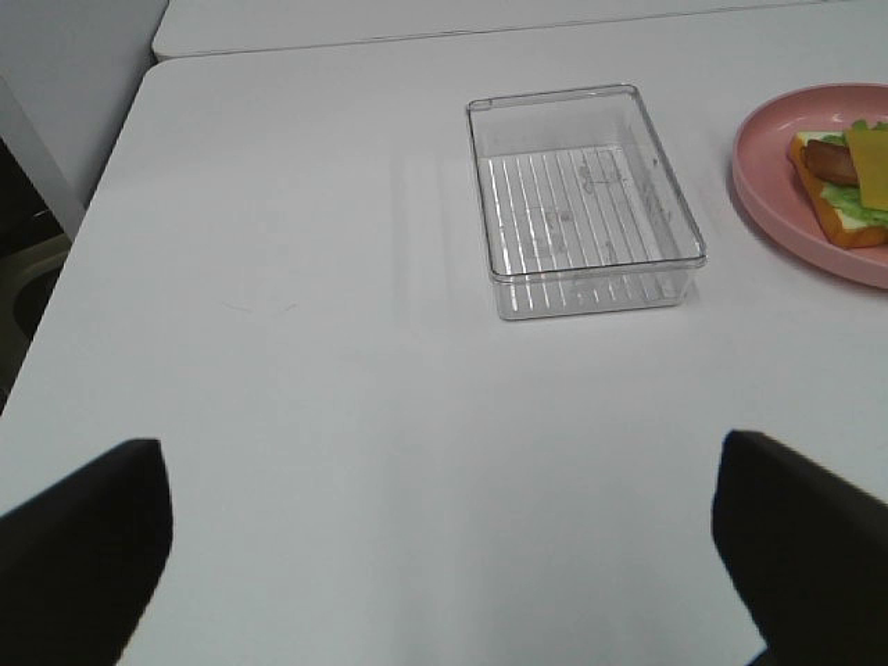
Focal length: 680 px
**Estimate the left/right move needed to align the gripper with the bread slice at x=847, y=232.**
Right 27.1 centimeters

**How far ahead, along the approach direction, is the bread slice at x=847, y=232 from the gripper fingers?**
Approximately 33.4 centimeters

